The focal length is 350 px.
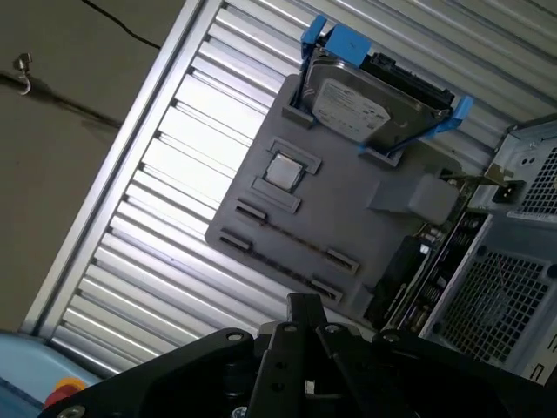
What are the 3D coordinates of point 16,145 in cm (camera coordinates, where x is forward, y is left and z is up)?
(117.0, 90.5, 23.2)

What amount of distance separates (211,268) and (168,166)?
12.2 cm

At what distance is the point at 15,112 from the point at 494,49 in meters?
1.396

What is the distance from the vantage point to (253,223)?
1.206ft

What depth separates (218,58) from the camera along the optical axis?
14.63 inches

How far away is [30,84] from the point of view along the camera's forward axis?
115.1 cm

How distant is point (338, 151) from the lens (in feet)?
1.212

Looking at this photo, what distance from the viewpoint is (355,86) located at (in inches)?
9.46

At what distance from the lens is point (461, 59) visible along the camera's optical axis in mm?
372

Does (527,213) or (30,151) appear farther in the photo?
(30,151)

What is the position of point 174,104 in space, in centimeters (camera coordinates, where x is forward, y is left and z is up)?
(37.6, 11.5, 12.0)

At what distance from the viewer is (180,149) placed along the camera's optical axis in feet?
1.244

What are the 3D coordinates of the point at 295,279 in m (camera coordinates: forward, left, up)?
(0.375, -0.018, -0.073)

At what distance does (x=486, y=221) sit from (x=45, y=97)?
1360mm

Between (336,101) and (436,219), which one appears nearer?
(436,219)

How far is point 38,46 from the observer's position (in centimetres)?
115.0

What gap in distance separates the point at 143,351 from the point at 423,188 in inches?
13.54

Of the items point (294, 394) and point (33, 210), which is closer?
point (294, 394)

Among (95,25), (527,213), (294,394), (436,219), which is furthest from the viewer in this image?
(95,25)

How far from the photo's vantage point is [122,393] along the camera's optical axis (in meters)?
0.080

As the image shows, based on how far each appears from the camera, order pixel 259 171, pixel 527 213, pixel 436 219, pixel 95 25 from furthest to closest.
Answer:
pixel 95 25 → pixel 259 171 → pixel 527 213 → pixel 436 219

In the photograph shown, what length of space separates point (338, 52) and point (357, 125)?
10.6 cm

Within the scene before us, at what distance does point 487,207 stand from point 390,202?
13.1cm
